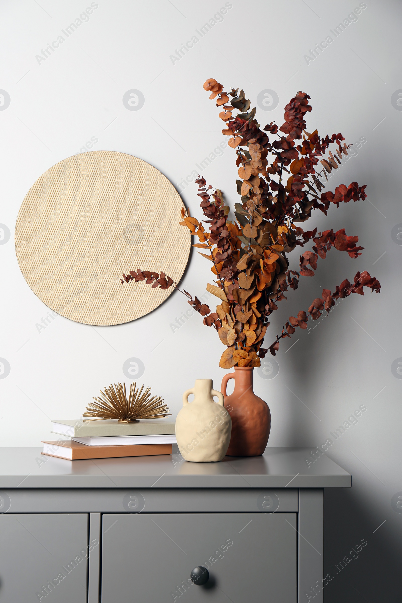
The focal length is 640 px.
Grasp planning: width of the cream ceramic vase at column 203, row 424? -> 0.3 feet
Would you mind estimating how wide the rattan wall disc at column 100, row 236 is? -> 1.3 feet
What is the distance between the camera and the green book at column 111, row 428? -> 4.0 feet
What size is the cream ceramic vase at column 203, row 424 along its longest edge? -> 0.5 feet
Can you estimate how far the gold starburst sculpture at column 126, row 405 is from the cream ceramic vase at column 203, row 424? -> 0.7 feet
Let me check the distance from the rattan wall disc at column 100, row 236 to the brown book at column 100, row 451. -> 1.7 feet
